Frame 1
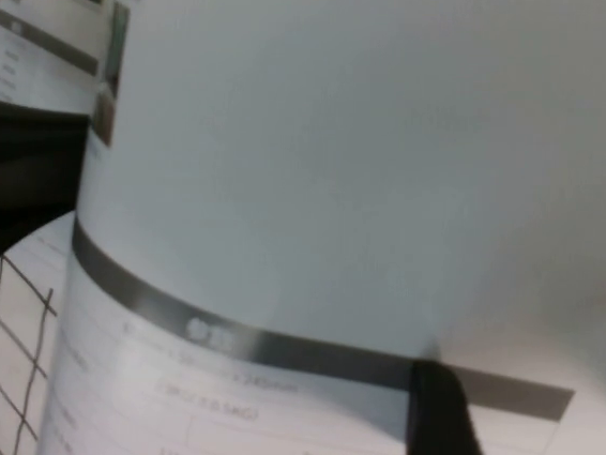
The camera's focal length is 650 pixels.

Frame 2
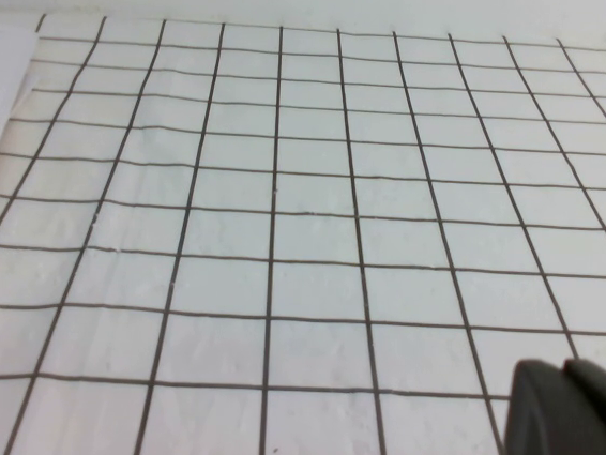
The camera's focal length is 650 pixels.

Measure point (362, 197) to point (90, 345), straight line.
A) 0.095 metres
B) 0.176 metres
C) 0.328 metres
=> B)
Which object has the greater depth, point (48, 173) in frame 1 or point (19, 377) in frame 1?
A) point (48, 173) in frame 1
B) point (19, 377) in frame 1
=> B)
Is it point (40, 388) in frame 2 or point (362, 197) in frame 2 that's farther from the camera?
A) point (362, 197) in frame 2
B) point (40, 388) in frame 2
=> A)
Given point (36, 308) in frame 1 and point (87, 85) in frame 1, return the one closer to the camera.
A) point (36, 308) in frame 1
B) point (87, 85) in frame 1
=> B)
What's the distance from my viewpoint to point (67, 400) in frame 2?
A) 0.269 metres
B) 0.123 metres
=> A)
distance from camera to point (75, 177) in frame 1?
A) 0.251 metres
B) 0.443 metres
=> A)
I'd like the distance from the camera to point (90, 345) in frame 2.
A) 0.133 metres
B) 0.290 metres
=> B)
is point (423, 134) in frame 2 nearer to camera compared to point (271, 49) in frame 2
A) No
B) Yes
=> B)
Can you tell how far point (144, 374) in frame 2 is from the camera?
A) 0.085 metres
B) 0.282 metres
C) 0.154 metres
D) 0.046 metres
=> B)
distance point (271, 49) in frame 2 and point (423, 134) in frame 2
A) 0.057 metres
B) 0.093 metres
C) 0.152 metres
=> C)
